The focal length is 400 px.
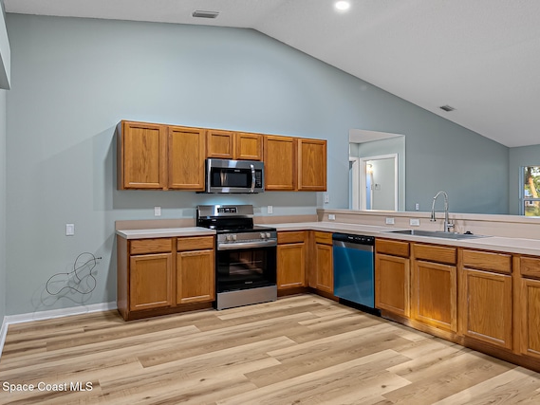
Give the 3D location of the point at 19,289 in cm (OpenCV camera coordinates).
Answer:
(-246, 86, 386)

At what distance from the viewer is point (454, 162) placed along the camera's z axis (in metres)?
7.31

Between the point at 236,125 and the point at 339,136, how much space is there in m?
1.68

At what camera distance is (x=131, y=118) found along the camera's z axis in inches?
172

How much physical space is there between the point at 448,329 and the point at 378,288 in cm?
79

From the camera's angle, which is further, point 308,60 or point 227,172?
point 308,60

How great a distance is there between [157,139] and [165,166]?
29cm

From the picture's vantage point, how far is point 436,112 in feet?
22.7

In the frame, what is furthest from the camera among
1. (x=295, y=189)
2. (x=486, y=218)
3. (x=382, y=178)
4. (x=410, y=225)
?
(x=382, y=178)

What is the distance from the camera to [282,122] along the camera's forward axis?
17.7 feet

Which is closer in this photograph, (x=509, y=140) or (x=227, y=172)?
(x=227, y=172)

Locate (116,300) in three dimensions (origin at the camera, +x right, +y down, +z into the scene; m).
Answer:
(-1.68, 1.07, 4.32)

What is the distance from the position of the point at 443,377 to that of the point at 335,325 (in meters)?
1.18

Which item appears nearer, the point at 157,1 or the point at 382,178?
the point at 157,1

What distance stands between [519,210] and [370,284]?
6.28 metres

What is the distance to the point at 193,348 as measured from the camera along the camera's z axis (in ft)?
10.4

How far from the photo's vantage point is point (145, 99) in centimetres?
445

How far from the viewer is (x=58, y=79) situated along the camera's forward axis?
4022mm

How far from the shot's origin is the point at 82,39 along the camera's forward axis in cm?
412

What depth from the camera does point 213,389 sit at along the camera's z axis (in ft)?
8.21

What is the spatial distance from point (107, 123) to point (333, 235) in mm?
2762

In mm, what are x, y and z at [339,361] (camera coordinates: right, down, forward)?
(510, 1174, 2917)

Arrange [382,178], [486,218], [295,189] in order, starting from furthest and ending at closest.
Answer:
[382,178] → [295,189] → [486,218]
